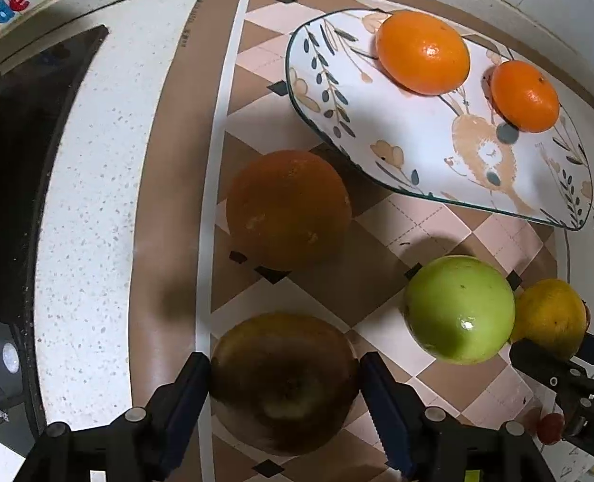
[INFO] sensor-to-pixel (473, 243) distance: 16.5cm
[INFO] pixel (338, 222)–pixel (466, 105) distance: 16.2cm
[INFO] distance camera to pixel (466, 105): 17.8cm
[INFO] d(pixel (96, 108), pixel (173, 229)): 12.9cm
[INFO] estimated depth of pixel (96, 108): 16.8cm
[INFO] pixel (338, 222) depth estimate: 11.8cm
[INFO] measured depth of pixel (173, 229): 15.4cm
